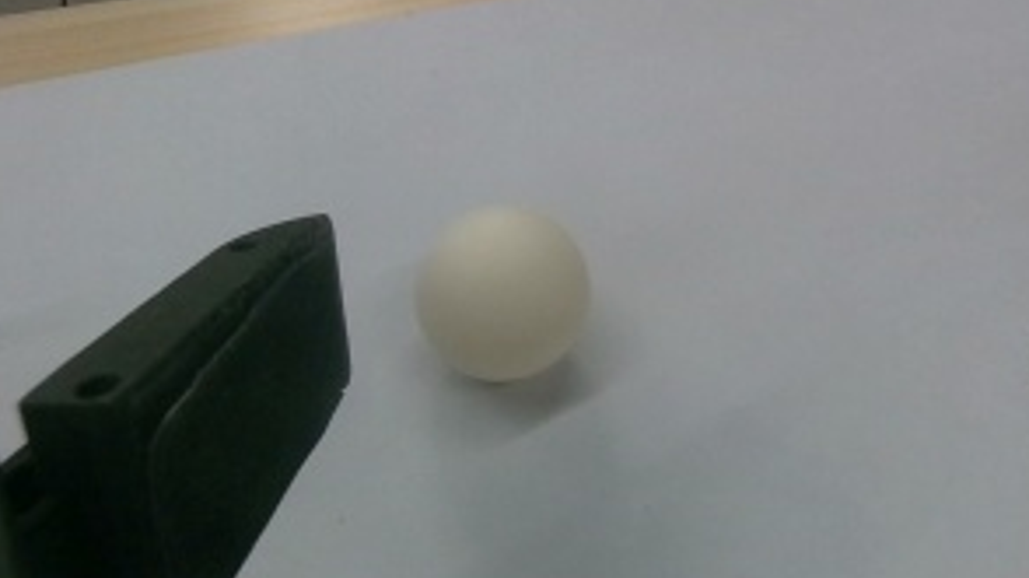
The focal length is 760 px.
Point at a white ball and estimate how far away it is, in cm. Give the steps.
Pixel: (502, 278)
Endpoints: (464, 373), (541, 219)
Size in the image = √((541 - 464)² + (373 - 219)²) = 172 px
True size ≈ 3.8 cm
Distance from the camera = focal length × true size / size in the image = 760 × 3.8 / 172 = 16.8 cm
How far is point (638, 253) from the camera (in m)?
0.218
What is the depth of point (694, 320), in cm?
20.1
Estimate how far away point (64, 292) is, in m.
0.190
